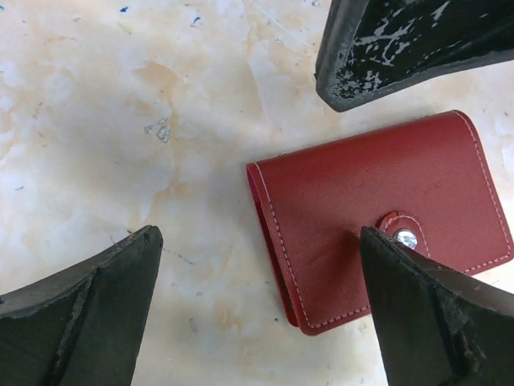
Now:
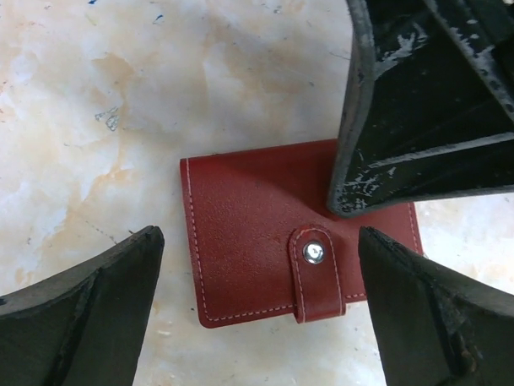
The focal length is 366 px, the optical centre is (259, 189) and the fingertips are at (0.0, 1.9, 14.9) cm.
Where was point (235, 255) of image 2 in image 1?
[327, 255]
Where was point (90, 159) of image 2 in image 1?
[145, 175]
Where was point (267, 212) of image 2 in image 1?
[350, 206]
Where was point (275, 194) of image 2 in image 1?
[353, 188]
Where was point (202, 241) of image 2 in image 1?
[290, 247]
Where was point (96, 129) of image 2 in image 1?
[147, 143]
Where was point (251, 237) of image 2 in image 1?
[339, 234]
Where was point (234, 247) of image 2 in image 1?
[323, 248]
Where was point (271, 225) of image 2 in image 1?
[357, 219]
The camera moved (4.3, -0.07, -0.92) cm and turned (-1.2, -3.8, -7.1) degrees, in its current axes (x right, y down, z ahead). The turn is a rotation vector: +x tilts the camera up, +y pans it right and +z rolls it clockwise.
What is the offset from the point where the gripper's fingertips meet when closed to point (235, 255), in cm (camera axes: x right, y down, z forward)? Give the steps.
Same point in image 1: (327, 255)
Lens distortion: small
Without the rotation = (327, 255) rotated by (1.2, 3.8, 7.1) degrees = (344, 257)
Shift in x = 344 - 235 = 109 px
Pixels from centre = 344 - 259 = 85 px
Depth = (focal length · move right - pixels from centre · move ahead) / shift = (366 · 4.3 - 85 · (-0.92)) / 109 = (1573.8 - (-78.2)) / 109 = 1652 / 109 = 15.2 cm
Right of the camera = (x - centre x) · depth / focal length = (235 - 259) · 15.2 / 366 = -1.0 cm
Down from the camera = (y - centre y) · depth / focal length = (255 - 189) · 15.2 / 366 = 2.7 cm
Offset = (right, down, depth) - fingertips = (-1.0, 2.7, 15.2) - (0.0, 1.9, 14.9) = (-1.0, 0.8, 0.3) cm
Would closing now pinch that exact spot? yes
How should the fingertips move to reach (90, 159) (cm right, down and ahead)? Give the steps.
Same point in image 1: (145, 175)
Lens distortion: small
Without the rotation = (145, 175) rotated by (1.2, 3.8, 7.1) degrees = (174, 155)
Shift in x = 174 - 90 = 84 px
Pixels from centre = 174 - 259 = -85 px
Depth = (focal length · move right - pixels from centre · move ahead) / shift = (366 · 4.3 - (-85) · (-0.92)) / 84 = (1573.8 - 78.2) / 84 = 1495.6 / 84 = 17.8 cm
Right of the camera = (x - centre x) · depth / focal length = (90 - 259) · 17.8 / 366 = -8.2 cm
Down from the camera = (y - centre y) · depth / focal length = (159 - 189) · 17.8 / 366 = -1.5 cm
Offset = (right, down, depth) - fingertips = (-8.2, -1.5, 17.8) - (0.0, 1.9, 14.9) = (-8.2, -3.4, 2.9) cm
Would closing now pinch that exact spot? no
